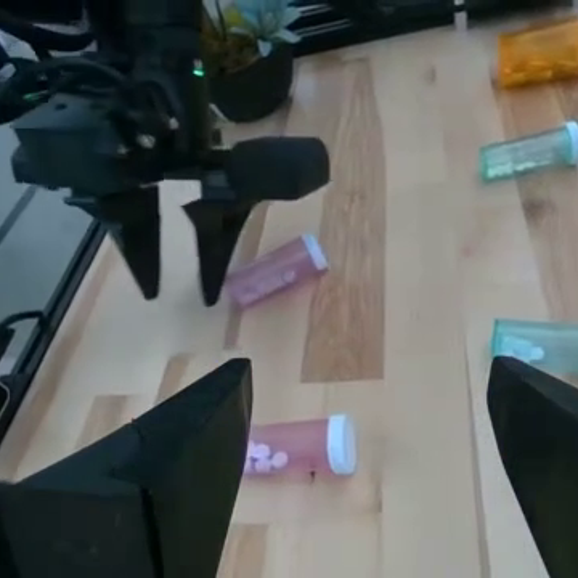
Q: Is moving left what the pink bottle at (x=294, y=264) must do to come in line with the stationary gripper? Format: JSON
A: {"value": false}
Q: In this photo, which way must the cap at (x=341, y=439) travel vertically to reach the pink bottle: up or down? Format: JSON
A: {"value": "up"}
